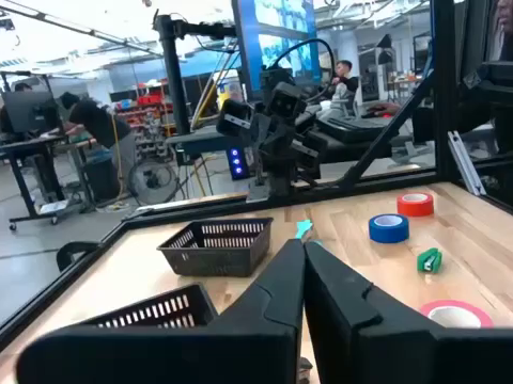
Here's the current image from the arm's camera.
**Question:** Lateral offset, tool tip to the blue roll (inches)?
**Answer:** Right: 6.2 inches

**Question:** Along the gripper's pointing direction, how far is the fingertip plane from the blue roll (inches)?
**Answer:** ~13.7 inches

